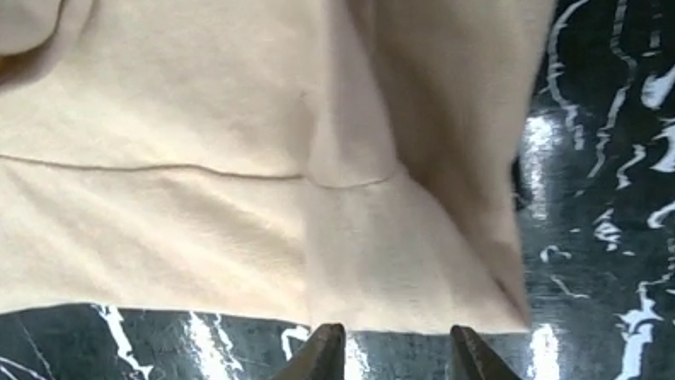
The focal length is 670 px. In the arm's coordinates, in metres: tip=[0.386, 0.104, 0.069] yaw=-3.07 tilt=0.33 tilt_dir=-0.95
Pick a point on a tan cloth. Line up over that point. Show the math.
Tan cloth: at (261, 109)
Going straight down, the gripper lands at: (419, 248)
Offset right in the image ≈ -0.046 m
Offset up in the image ≈ 0.030 m
Image right, in the arm's axes = (cos(yaw), sin(yaw)) = (cos(-3.07), sin(-3.07)) = (-0.997, -0.072)
Image up, in the arm's axes = (-sin(yaw), cos(yaw)) = (0.072, -0.997)
Move = offset right * image right + offset up * image up = -0.046 * (-0.997, -0.072) + 0.030 * (0.072, -0.997) = (0.048, -0.027) m
Goal = tip + move = (0.386, 0.104) + (0.048, -0.027) = (0.434, 0.077) m
Distance to move = sqrt(0.048^2 + (-0.027)^2) = 0.055 m
Lined up before the move (within 0.02 m)? 0.055 >= 0.02, so no
